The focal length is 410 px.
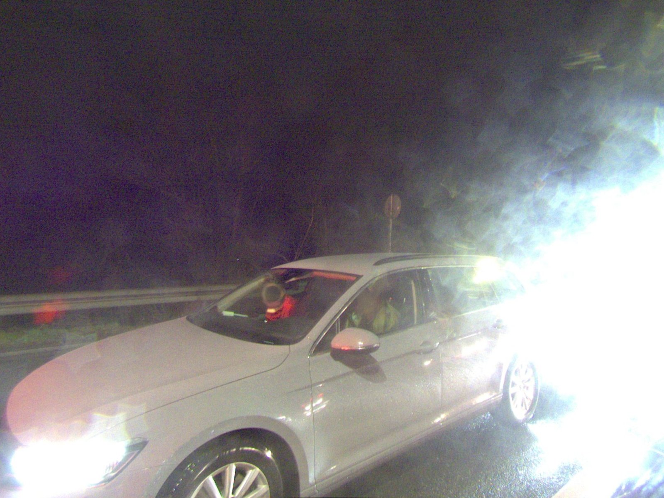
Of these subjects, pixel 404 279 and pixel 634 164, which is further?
pixel 634 164

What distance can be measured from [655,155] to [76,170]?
42.4 meters

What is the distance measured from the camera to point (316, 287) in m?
3.59

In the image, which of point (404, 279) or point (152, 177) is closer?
point (404, 279)

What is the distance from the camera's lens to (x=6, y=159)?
826 inches

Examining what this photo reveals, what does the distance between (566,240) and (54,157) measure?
32042mm

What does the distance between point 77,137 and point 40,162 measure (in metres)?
1.30

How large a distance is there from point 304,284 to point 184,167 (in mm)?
14765

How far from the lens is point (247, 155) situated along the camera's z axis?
16658 mm

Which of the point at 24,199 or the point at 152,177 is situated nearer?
the point at 152,177

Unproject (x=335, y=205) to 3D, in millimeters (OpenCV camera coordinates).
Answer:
(126, -1679, 16423)

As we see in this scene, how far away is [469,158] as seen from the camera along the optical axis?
2593cm

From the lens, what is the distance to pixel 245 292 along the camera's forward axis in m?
3.55

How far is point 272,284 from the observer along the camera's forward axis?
338 centimetres

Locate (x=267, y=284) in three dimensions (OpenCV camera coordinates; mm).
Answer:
(-539, 283, 3442)

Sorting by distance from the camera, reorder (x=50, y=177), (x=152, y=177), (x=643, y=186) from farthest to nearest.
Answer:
1. (x=643, y=186)
2. (x=152, y=177)
3. (x=50, y=177)

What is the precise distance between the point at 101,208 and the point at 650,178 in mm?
40382

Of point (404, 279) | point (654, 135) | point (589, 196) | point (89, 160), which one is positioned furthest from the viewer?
point (654, 135)

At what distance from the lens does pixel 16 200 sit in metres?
71.3

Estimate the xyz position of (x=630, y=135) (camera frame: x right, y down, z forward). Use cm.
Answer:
(3154, -1156, 4365)

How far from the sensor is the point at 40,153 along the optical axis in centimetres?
1287

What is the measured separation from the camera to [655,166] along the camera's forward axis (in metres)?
34.5

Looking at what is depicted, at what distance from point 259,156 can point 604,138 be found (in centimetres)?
4404
